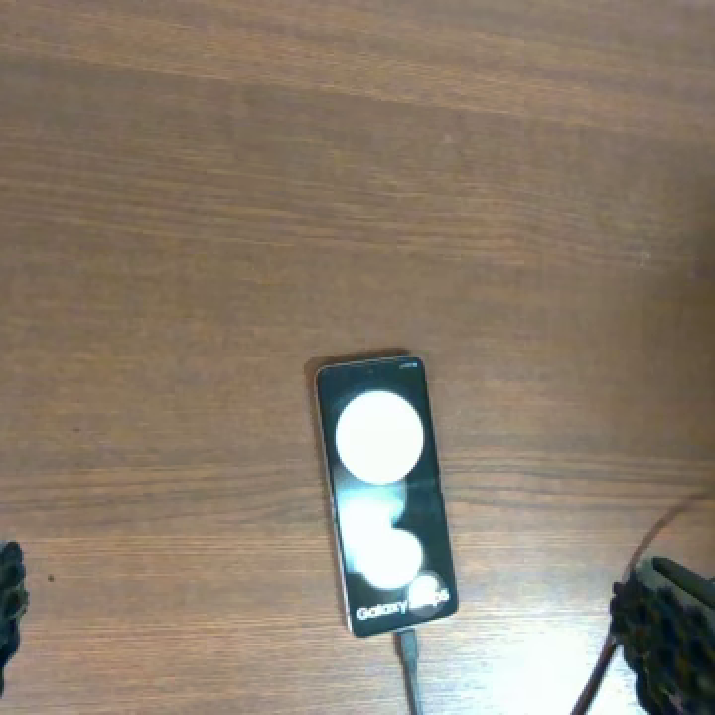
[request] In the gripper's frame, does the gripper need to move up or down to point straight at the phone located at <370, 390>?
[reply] Down
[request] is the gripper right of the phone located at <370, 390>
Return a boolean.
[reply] False
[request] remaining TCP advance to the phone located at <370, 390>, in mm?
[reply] ~282 mm
